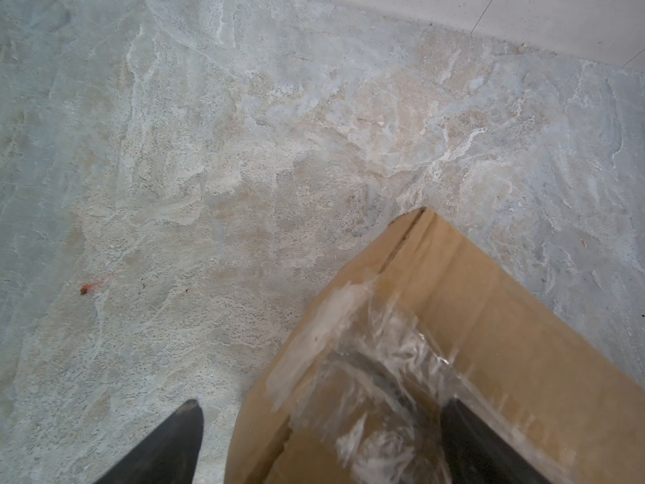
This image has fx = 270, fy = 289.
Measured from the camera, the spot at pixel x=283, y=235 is 26 centimetres away.
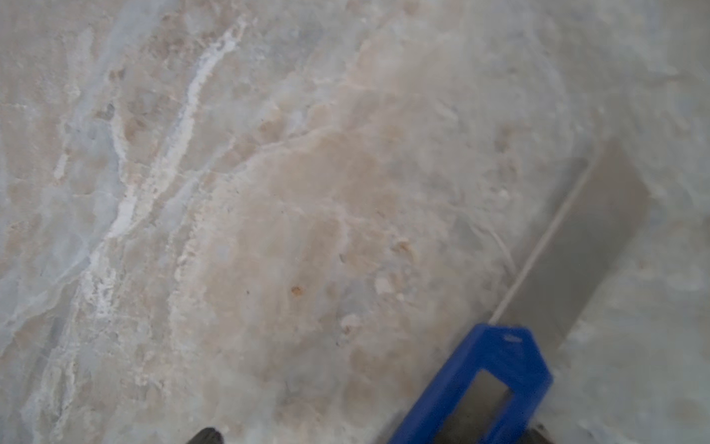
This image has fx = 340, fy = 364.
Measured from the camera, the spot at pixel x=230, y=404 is 12 centimetres away.
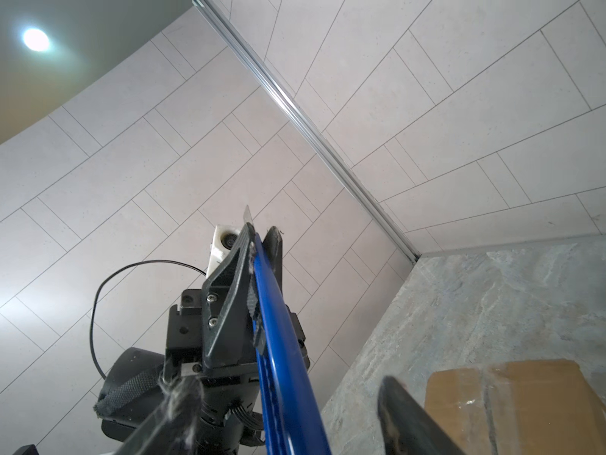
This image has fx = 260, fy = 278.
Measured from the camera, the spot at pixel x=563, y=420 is 20 centimetres away.
